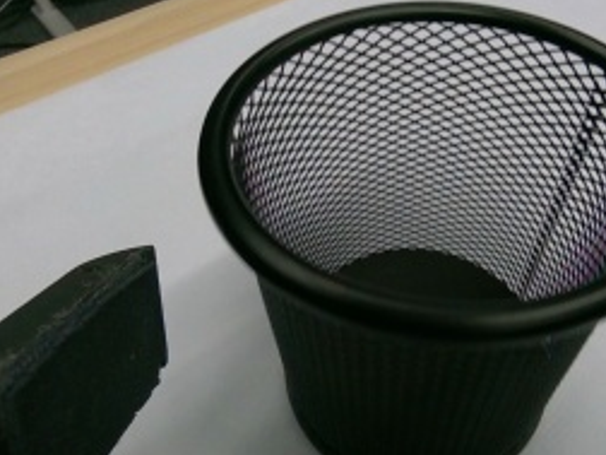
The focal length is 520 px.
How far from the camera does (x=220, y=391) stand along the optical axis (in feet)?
0.565

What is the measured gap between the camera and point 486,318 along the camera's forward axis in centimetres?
6.7

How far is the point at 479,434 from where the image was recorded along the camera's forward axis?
0.112 m

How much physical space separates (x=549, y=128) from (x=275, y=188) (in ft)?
0.237

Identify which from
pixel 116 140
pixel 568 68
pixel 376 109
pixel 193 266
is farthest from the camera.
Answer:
pixel 116 140

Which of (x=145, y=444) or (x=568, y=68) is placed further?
(x=145, y=444)

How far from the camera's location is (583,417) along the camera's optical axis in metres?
0.151

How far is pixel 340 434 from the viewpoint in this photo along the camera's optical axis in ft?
0.429

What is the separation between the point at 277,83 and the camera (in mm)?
119

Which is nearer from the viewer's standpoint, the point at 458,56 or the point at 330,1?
the point at 458,56

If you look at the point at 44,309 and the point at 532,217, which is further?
the point at 532,217

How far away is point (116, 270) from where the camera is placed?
82 mm

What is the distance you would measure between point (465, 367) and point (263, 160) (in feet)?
0.216

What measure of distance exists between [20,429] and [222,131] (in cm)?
5.7

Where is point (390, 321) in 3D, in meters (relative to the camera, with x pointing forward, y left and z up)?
(0.070, -0.012, -0.013)

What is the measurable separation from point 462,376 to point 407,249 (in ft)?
0.337

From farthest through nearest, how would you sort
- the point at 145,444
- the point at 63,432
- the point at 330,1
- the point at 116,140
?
1. the point at 330,1
2. the point at 116,140
3. the point at 145,444
4. the point at 63,432

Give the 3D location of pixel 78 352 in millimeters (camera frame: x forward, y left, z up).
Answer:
(70, 28, -16)

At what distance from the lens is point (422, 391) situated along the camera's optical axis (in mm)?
94

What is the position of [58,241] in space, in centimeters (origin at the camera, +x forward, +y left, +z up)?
(22.0, 9.5, -0.6)

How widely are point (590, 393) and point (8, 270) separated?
0.213m

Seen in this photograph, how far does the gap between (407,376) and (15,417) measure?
5.8 centimetres

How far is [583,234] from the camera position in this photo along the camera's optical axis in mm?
126
